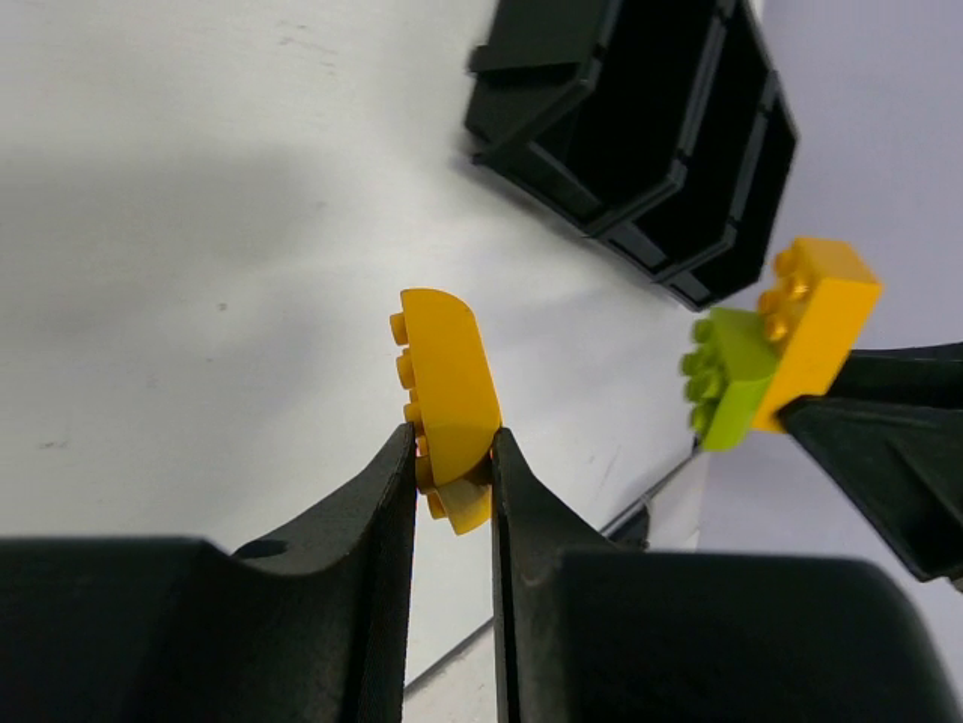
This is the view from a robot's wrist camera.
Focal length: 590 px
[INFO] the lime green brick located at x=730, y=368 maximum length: 0.05 meters
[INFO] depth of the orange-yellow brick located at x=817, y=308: 0.18 meters
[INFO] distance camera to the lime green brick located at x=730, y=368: 0.19 meters
